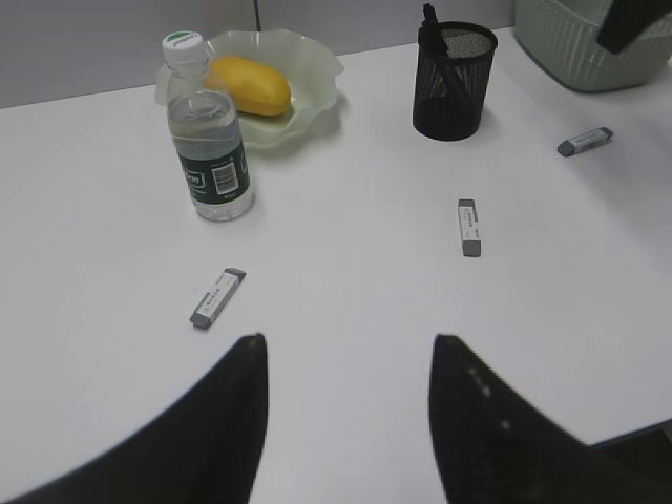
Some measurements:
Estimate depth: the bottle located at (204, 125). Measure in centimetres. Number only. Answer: 43.0
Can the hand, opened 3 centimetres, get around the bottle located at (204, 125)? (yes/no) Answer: No.
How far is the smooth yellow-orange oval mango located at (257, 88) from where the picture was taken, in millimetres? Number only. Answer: 586
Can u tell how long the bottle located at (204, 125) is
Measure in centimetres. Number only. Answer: 17.3
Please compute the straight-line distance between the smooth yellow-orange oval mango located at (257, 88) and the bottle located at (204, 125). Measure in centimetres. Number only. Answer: 17.5
